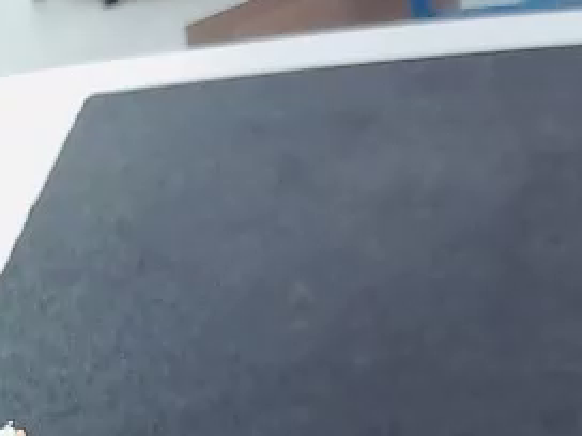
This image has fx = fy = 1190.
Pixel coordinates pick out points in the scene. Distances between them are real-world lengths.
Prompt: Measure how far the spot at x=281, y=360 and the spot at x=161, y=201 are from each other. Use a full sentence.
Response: The spot at x=161, y=201 lies at a distance from the spot at x=281, y=360 of about 0.178 m.

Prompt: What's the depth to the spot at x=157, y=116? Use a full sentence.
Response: From the viewpoint of this photo, the spot at x=157, y=116 is 0.757 m away.

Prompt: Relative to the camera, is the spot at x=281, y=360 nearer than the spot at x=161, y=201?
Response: Yes.

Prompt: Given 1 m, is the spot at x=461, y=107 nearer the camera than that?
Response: Yes.

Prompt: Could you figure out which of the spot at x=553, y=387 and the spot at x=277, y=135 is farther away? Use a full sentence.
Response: Given the spot at x=553, y=387 and the spot at x=277, y=135, the farther one from the lens is the spot at x=277, y=135.

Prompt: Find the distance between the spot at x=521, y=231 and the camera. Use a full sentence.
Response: Looking through the camera, the spot at x=521, y=231 is about 0.557 m away.

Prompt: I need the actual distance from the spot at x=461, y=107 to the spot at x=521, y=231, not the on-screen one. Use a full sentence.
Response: The 3D distance between the spot at x=461, y=107 and the spot at x=521, y=231 comes to 0.160 m.

